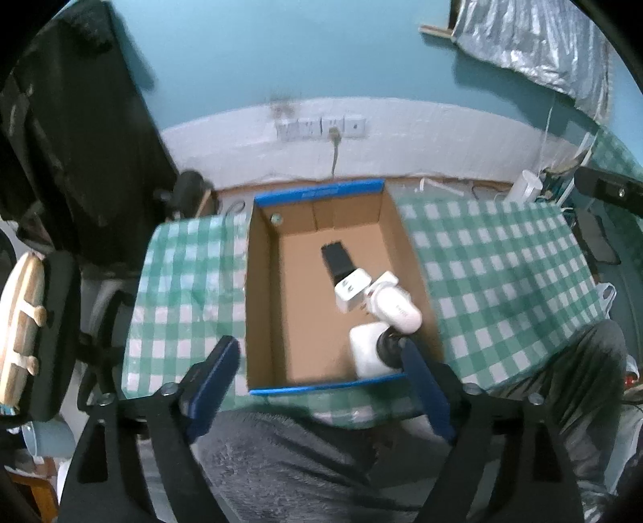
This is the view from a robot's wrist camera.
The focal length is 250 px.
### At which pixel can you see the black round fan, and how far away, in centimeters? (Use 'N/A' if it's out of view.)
N/A

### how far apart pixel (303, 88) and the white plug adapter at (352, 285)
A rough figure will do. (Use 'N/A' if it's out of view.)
around 74 centimetres

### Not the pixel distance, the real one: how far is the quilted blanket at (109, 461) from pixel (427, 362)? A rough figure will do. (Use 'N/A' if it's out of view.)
N/A

